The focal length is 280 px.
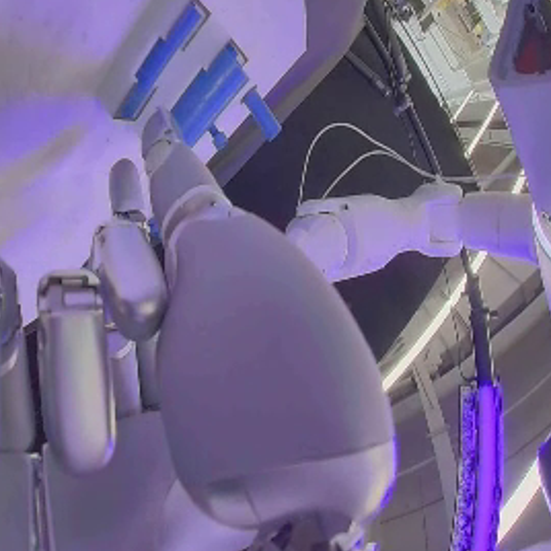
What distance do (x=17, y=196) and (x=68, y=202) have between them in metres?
0.048

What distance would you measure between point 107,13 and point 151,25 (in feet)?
0.078

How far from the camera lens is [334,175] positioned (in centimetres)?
72.4

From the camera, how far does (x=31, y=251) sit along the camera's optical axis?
0.129 meters

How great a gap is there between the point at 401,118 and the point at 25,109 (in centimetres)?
83.5

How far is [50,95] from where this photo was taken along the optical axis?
0.222 ft

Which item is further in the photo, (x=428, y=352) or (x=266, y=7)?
(x=428, y=352)

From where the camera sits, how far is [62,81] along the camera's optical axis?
68mm

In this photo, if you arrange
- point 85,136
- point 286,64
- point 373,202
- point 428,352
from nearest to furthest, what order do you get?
point 85,136 < point 286,64 < point 373,202 < point 428,352

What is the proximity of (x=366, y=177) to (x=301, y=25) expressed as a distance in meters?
0.546

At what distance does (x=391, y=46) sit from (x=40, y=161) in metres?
0.783

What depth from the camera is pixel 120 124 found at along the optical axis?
0.122 m

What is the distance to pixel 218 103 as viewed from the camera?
132mm

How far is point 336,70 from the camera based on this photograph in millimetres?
672

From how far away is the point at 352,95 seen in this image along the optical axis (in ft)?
2.257

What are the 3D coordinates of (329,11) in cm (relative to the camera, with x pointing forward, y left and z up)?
(26.2, -7.9, 23.2)

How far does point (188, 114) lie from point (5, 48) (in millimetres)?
94

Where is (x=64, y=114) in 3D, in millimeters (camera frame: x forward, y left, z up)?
(81, 82, 53)

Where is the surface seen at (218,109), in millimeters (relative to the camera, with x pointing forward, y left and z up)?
(136, 27, 71)

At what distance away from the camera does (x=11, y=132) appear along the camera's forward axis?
6.2 cm

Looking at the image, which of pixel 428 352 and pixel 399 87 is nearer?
pixel 399 87

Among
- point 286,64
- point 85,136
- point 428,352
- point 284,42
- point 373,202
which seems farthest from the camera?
point 428,352

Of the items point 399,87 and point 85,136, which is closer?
point 85,136
